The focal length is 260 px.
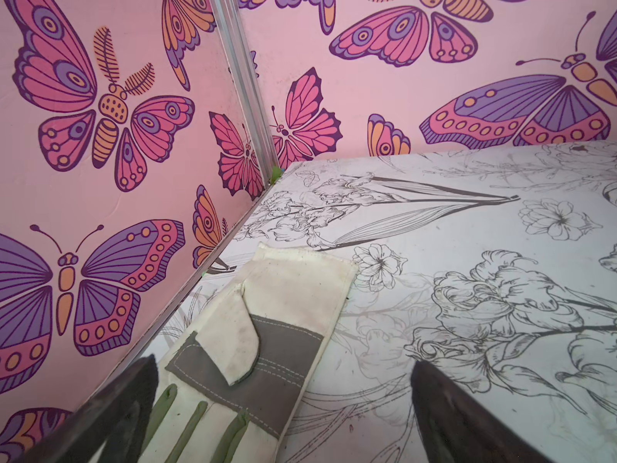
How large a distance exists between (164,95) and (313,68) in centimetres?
24.9

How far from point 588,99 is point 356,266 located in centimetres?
37.6

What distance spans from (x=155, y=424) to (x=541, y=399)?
0.256 m

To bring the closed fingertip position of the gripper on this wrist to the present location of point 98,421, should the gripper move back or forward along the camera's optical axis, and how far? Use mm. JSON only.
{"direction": "back", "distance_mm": 34}

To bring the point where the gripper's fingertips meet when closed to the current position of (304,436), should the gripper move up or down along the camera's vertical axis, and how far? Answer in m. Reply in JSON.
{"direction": "down", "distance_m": 0.079}

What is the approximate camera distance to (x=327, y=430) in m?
0.175

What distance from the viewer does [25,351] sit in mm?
221

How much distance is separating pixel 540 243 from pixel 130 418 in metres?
0.330

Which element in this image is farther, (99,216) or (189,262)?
(189,262)

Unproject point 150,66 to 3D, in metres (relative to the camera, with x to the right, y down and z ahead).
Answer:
(-0.207, -0.203, 0.318)

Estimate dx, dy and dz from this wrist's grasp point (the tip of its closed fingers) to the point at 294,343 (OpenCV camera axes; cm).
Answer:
(-0.4, 4.0, 12.4)

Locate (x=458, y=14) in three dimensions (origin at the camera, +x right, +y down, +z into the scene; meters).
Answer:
(0.195, -0.267, 0.357)

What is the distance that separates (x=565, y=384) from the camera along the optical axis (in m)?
0.176

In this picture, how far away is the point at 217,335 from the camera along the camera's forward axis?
0.232 meters

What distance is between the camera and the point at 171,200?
14.18 inches

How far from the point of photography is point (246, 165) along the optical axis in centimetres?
52.4

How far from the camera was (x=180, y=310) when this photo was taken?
281mm

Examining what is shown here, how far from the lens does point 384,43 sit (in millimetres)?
397

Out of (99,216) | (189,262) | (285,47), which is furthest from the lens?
(285,47)

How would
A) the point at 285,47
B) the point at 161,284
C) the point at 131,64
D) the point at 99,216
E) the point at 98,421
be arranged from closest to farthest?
the point at 98,421
the point at 99,216
the point at 131,64
the point at 161,284
the point at 285,47

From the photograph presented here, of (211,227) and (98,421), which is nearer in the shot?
(98,421)

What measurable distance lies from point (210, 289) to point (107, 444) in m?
0.237

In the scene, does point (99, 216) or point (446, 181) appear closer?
point (99, 216)

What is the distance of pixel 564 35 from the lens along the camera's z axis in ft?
1.120

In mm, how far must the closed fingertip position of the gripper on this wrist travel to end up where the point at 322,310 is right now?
148

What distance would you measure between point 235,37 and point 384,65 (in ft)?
0.840

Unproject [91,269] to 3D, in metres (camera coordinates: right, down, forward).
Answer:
(-0.244, 0.040, 0.269)
